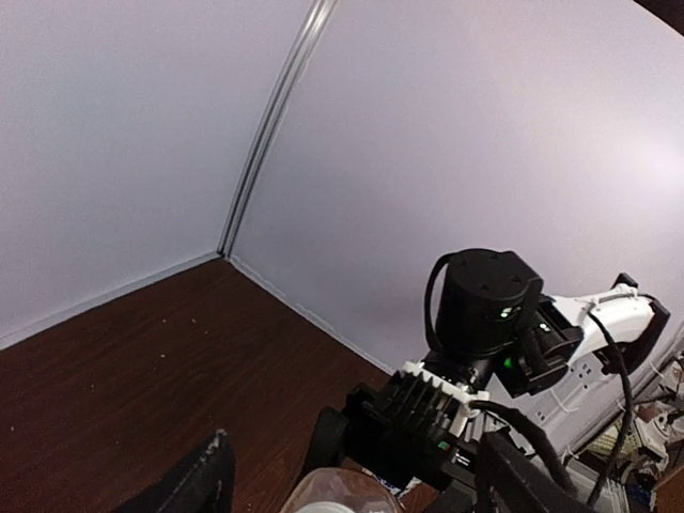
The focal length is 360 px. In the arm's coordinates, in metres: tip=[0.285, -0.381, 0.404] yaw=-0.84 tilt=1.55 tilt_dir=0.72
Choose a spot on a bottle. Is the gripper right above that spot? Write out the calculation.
Bottle: at (331, 491)
Where the gripper would land: (315, 501)
Gap right in the picture ≈ 0.005 m
Gap up in the picture ≈ 0.006 m
Picture right, in the arm's axes = (cos(yaw), sin(yaw)) = (cos(-0.84), sin(-0.84)) = (0.667, -0.745)
Picture up, in the arm's axes = (-sin(yaw), cos(yaw)) = (0.745, 0.667)
Move = gap right × picture right + gap up × picture up = 0.005 × (0.667, -0.745) + 0.006 × (0.745, 0.667) = (0.008, 0.000) m
Target = tip + move = (0.285, -0.381) + (0.008, 0.000) = (0.293, -0.381) m
Length of the move = √(0.008² + 0.000²) = 0.008 m
Lined up (within 0.02 m)? 0.008 < 0.02, so yes
